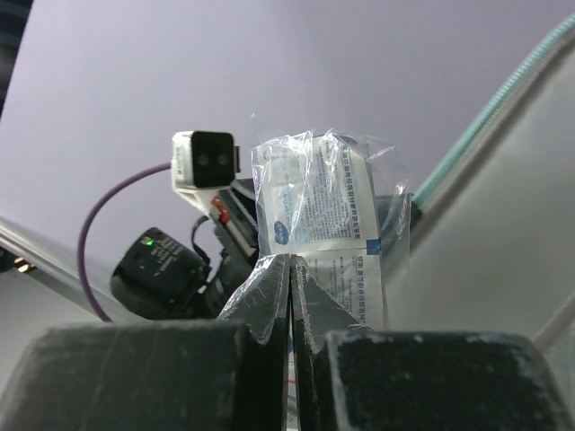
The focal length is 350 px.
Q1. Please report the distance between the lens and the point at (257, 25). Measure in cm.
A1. 53.8

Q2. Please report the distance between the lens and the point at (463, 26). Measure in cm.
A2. 49.5

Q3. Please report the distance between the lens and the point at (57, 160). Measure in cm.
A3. 66.1

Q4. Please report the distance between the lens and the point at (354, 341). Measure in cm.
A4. 3.3

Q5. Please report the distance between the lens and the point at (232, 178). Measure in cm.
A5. 27.7

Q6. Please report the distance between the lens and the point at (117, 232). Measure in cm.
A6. 68.4

